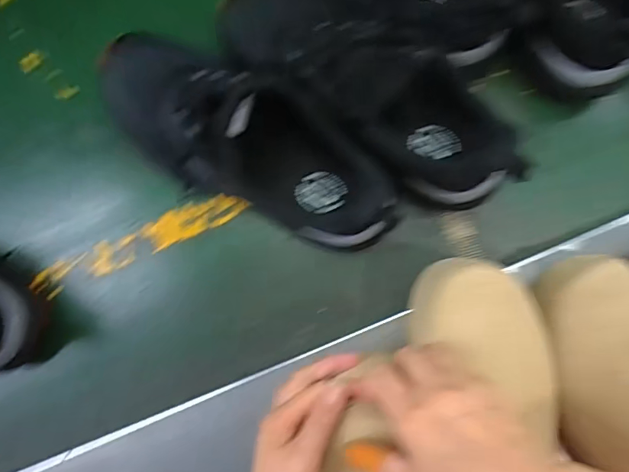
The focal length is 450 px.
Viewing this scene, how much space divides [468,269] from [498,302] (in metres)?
0.035

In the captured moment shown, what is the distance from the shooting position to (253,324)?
47.8cm

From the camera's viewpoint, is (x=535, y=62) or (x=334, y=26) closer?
(x=334, y=26)

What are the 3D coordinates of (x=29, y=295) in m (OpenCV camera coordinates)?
(-0.292, 0.061, 0.467)

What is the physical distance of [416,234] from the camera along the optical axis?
47.1 cm

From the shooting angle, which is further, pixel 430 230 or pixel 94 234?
pixel 94 234

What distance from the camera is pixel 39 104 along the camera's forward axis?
1.623 ft

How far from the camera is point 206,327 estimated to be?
18.94 inches

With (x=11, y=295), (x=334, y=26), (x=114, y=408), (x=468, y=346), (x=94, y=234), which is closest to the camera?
(x=468, y=346)

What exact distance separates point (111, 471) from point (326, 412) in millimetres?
264

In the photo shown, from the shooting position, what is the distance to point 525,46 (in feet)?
1.442

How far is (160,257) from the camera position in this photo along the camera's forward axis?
482mm

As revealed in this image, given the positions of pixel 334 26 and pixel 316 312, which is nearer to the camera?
pixel 334 26

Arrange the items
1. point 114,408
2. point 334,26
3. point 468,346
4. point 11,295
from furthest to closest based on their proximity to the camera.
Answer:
point 114,408 > point 11,295 > point 334,26 > point 468,346

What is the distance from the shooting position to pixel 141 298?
18.97 inches

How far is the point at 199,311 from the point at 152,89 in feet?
0.741

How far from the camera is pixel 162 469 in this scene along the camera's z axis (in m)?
0.465

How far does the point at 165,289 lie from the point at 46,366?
0.151m

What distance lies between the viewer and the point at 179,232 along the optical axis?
0.477m

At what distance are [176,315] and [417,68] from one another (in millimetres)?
338

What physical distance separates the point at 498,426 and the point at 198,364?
1.038ft

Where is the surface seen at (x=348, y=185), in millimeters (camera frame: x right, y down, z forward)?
(33, -48, 439)

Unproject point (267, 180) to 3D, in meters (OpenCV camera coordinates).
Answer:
(-0.044, -0.052, 0.427)
